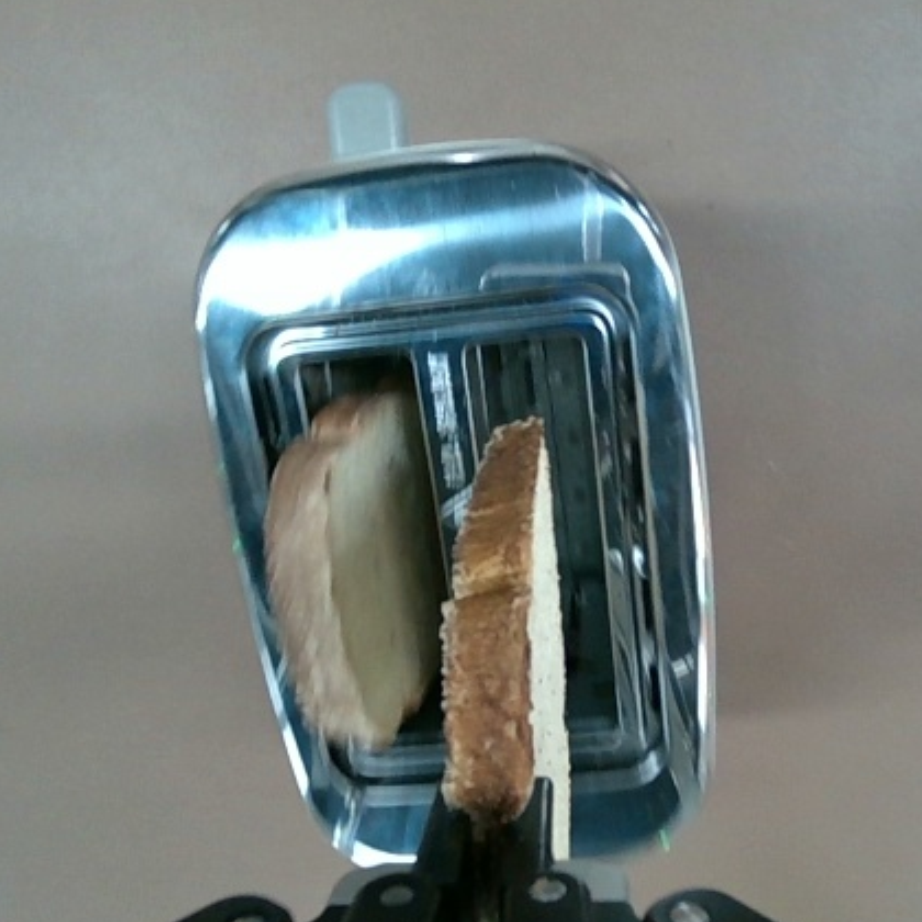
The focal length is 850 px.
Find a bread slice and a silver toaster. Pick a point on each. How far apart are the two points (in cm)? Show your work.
Bread slice: pixel (350, 523), depth ≈ 24.4 cm
Silver toaster: pixel (501, 275), depth ≈ 24.6 cm
Offset across the image ≈ 8.4 cm
Depth offset = 24.6 − 24.4 = 0.2 cm
Distance = √(offset across the image² + depth offset²) = √(8.4² + 0.2²) = 8.4 cm
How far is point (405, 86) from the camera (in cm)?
40.0
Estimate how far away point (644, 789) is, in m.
0.298
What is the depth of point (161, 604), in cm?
48.1
